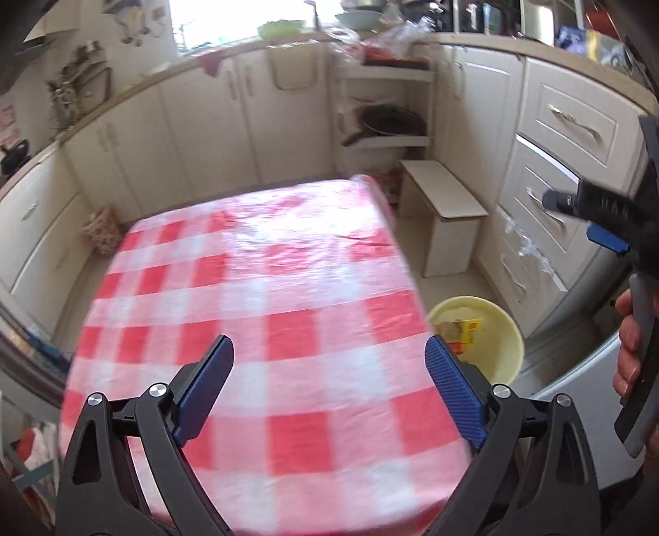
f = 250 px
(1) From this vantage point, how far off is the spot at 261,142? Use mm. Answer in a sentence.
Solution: That's 1017 millimetres.
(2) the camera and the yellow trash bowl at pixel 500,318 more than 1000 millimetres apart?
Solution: Nope
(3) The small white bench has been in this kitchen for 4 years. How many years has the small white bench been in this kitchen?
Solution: The small white bench has been in this kitchen for 4 years.
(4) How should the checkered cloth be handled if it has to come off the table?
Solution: Clear anything off it first, then lift it by its edges and fold it inward so crumbs stay inside.
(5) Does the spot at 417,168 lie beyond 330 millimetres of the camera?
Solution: Yep
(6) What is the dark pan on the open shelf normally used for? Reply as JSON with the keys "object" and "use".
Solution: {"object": "dark pan", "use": "cooking or frying food"}
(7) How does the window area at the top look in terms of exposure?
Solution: Very bright and overexposed.
